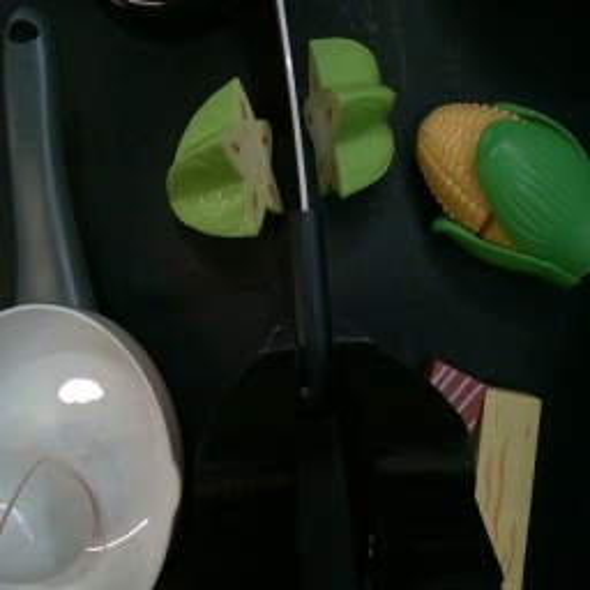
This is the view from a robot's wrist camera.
distance camera to the spot at pixel 284,185 (inches)	6.9
the spot at pixel 528,61 range from camera (inches)	6.8
the spot at pixel 577,376 z distance from camera (inches)	6.6
the spot at pixel 501,439 depth value (inches)	6.5
camera depth of the spot at pixel 409,450 (inches)	2.8
the spot at pixel 284,185 to the spot at pixel 457,284 straight line (inches)	3.5
the spot at pixel 409,450 ↔ the spot at pixel 528,61 distance (inches)	6.8
